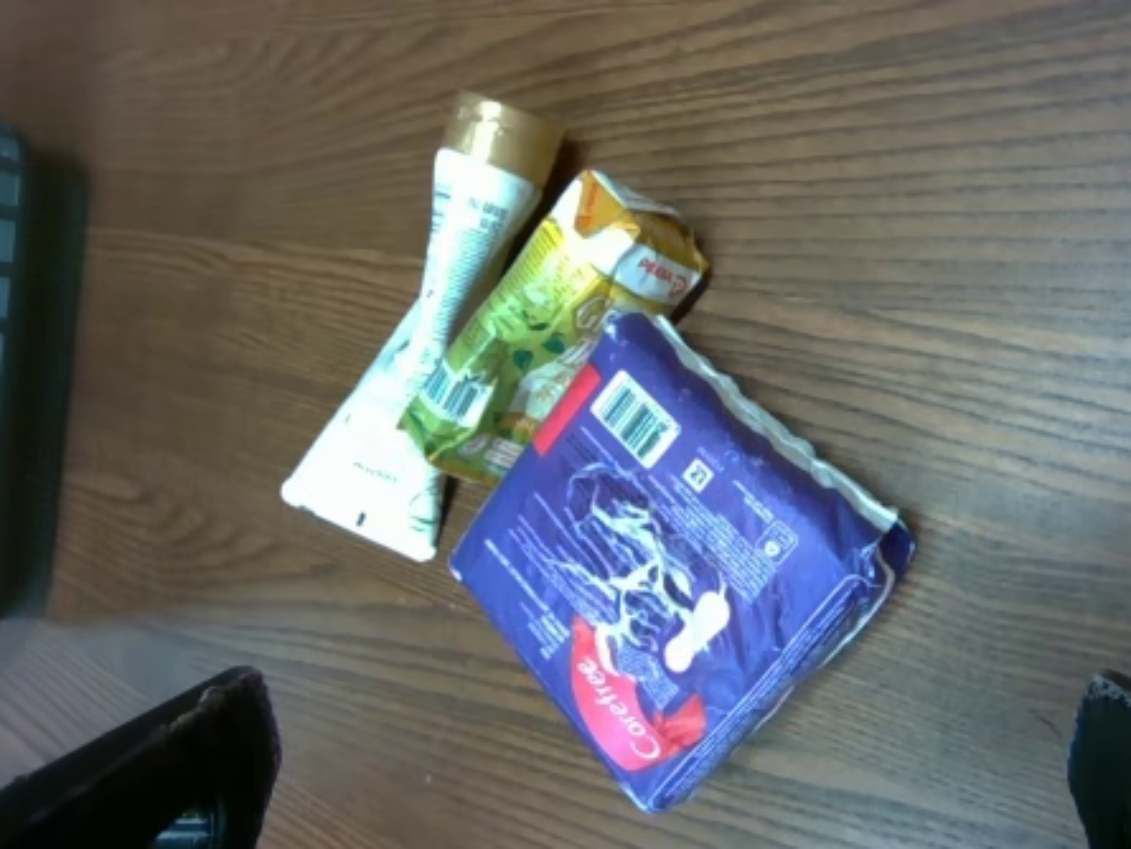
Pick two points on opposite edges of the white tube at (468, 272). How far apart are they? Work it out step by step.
True span ≈ 19.9 cm
Edge pixels: (353, 532), (536, 121)
Apparent span = √((536 - 353)² + (532 - 121)²) = 450 px
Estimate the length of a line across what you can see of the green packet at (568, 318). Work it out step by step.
True span ≈ 13.2 cm
Edge pixels: (450, 474), (657, 203)
Apparent span = √((657 - 450)² + (474 - 203)²) = 341 px
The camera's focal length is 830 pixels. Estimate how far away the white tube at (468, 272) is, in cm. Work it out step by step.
Distance from the camera = focal length · true span / apparent span = 830 · 19.9 / 450 = 36.7 cm
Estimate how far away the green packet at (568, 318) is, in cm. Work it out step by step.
Distance from the camera = focal length · true span / apparent span = 830 · 13.2 / 341 = 32.1 cm
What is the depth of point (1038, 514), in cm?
27.4
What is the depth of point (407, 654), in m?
0.403
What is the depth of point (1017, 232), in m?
0.283
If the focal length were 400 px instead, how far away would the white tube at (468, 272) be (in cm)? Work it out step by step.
Distance from the camera = focal length · true span / apparent span = 400 · 19.9 / 450 = 17.7 cm
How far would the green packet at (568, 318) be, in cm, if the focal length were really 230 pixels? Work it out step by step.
Distance from the camera = focal length · true span / apparent span = 230 · 13.2 / 341 = 8.9 cm
